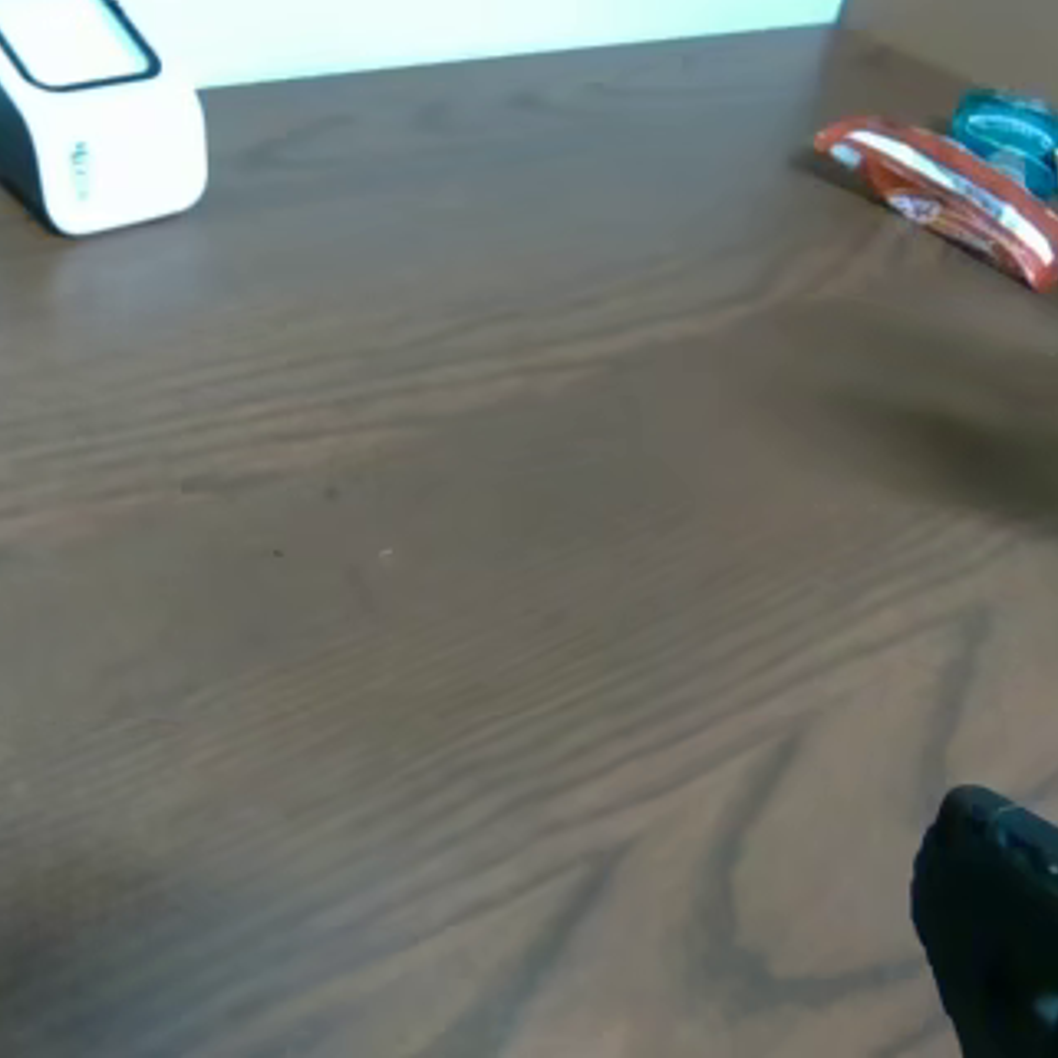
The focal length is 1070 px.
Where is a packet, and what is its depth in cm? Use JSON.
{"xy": [924, 173], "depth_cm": 62.2}
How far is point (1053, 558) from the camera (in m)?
0.43
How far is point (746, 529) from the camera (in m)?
0.42
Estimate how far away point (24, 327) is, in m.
0.45
